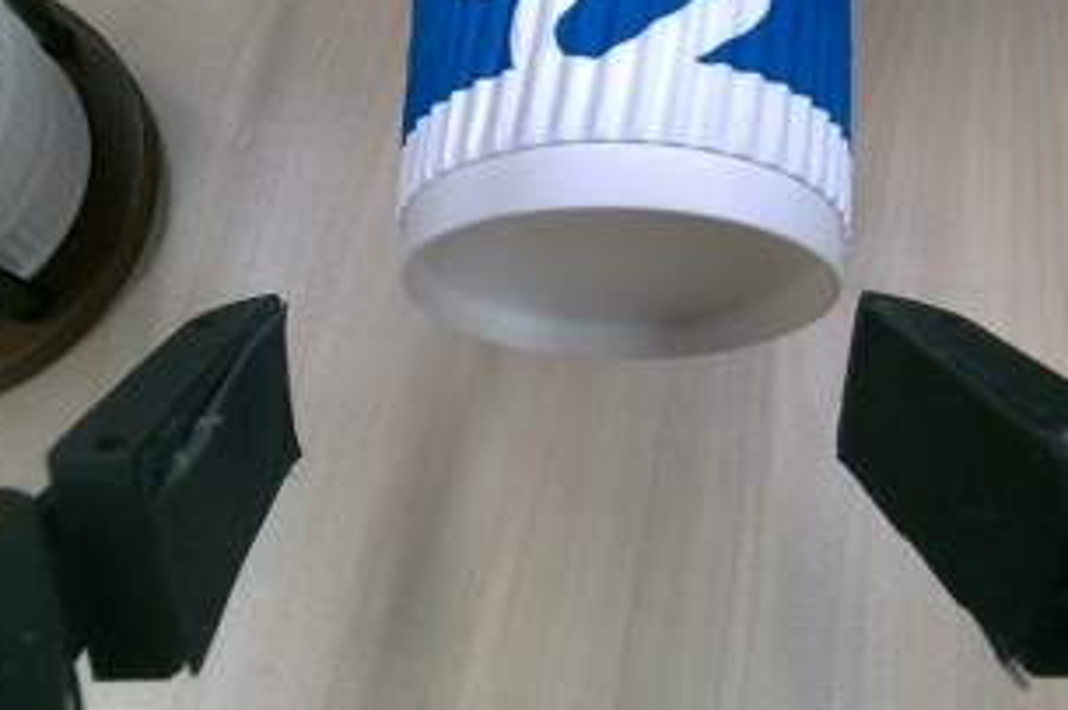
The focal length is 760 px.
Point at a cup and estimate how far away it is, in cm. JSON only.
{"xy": [625, 152], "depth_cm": 7.8}
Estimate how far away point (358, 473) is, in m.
0.165
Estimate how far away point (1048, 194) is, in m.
0.203
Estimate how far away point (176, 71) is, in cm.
19.4
